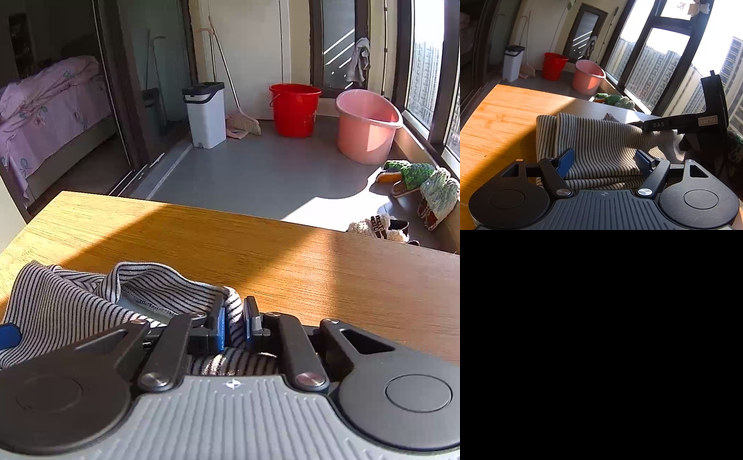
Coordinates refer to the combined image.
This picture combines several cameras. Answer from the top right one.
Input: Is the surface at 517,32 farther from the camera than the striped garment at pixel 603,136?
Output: Yep.
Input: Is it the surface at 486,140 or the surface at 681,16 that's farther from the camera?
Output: The surface at 681,16.
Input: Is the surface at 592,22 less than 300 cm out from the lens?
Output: Yep.
